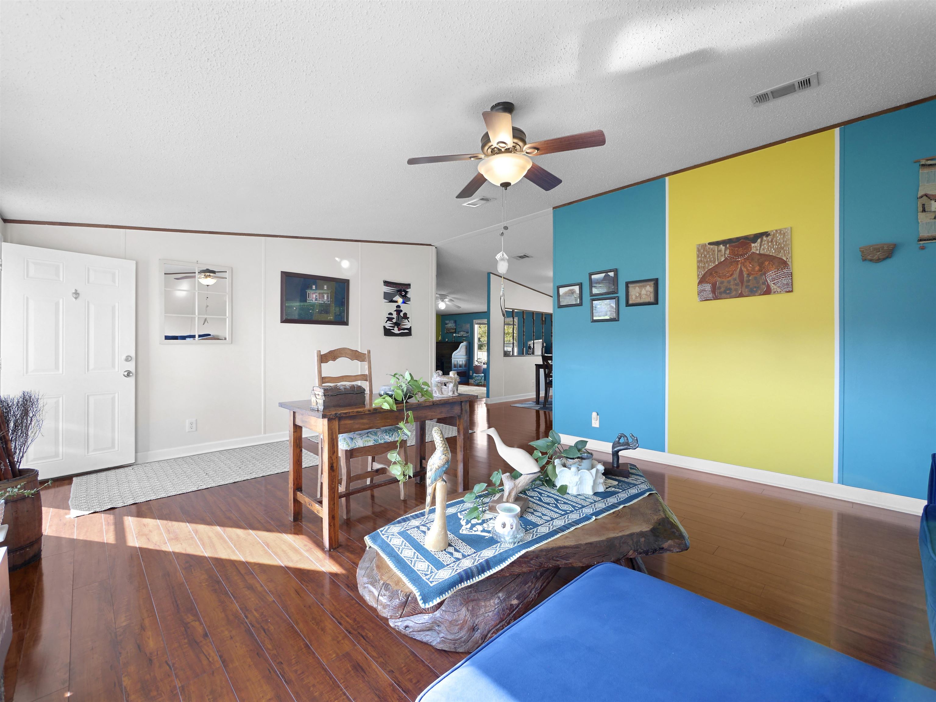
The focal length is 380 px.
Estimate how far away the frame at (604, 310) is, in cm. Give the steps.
Opposite edges: (590, 309), (618, 309)
Physical span ≈ 30.2 cm
Span in pixels = 618 - 590 = 28 px
Distance = focal length × physical span / span in pixels = 380 × 30.2 / 28 = 409.9 cm
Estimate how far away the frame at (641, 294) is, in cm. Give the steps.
Opposite edges: (625, 292), (658, 292)
Physical span ≈ 33.0 cm
Span in pixels = 658 - 625 = 33 px
Distance = focal length × physical span / span in pixels = 380 × 33.0 / 33 = 380.0 cm
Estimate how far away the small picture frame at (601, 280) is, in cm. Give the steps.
Opposite edges: (589, 282), (617, 282)
Physical span ≈ 30.7 cm
Span in pixels = 617 - 589 = 28 px
Distance = focal length × physical span / span in pixels = 380 × 30.7 / 28 = 416.6 cm
